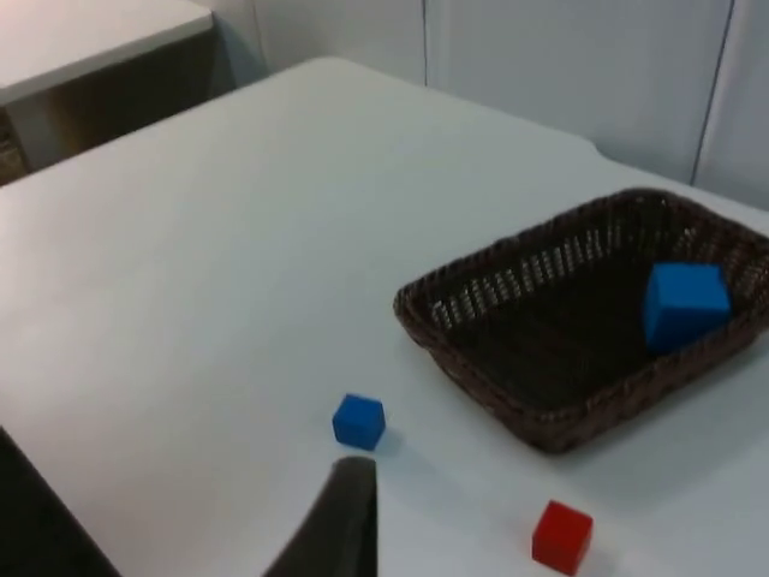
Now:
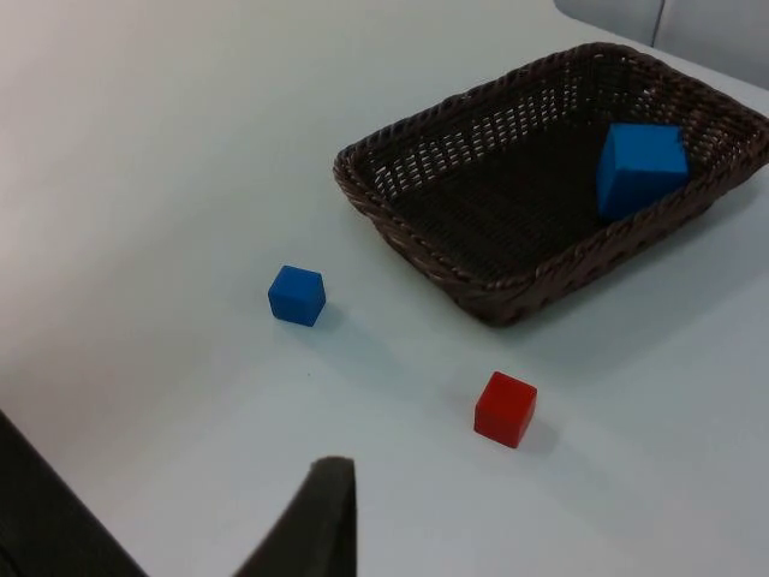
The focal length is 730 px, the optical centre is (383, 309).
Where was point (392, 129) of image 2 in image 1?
[447, 268]
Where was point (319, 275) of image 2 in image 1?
[380, 404]
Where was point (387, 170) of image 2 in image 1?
[443, 305]
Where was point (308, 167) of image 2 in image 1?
[369, 300]
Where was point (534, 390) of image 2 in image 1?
[590, 519]
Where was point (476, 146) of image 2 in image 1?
[526, 281]
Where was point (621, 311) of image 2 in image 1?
[673, 442]
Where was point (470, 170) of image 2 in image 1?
[521, 304]
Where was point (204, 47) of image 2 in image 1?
[277, 193]
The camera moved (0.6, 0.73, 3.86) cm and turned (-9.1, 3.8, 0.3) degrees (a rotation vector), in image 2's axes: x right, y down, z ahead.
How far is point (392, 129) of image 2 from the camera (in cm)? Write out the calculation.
Same point in image 1: (447, 268)
Lens distortion: small
With the camera's turn undone = (447, 268) rotated by (9.1, -3.8, -0.3) degrees = (399, 150)
Disparity in y = 150 - 129 = 21 px
Pixels from centre = 150 - 309 = -159 px
Depth = (focal length × move down - pixels from centre × move ahead) / disparity = (730 × 0.73 - (-159) × 3.86) / 21 = (532.9 - (-613.74)) / 21 = 1146.64 / 21 = 54.6 cm
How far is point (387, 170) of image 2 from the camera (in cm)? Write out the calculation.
Same point in image 1: (443, 305)
Lens distortion: small
With the camera's turn undone = (443, 305) rotated by (9.1, -3.8, -0.3) degrees = (395, 188)
Disparity in y = 188 - 170 = 18 px
Pixels from centre = 188 - 309 = -121 px
Depth = (focal length × move down - pixels from centre × move ahead) / disparity = (730 × 0.73 - (-121) × 3.86) / 18 = (532.9 - (-467.06)) / 18 = 999.96 / 18 = 55.6 cm
